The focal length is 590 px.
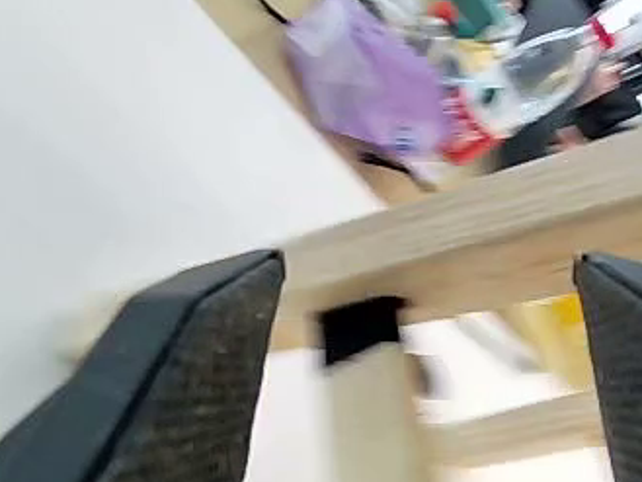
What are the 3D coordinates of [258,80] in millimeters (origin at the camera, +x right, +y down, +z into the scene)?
(-41, -108, 405)

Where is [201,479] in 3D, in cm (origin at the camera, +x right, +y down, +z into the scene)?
(-1.4, 2.8, 7.6)

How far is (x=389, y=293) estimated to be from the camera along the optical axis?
123 millimetres

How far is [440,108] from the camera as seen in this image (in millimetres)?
503

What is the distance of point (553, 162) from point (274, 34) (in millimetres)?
428

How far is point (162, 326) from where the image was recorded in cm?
7.2

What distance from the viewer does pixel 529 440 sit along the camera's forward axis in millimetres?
173

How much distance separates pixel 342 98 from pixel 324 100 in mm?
16

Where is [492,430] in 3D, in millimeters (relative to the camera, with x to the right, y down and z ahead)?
(55, 60, 185)

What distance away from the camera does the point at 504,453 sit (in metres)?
0.178

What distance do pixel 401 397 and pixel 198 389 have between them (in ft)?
0.197

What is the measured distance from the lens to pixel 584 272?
0.088m

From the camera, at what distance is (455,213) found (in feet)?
0.381

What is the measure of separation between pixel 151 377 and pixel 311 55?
18.06 inches

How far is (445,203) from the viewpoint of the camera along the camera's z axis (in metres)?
0.117

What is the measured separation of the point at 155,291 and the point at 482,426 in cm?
14.2

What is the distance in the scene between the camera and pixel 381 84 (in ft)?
1.539
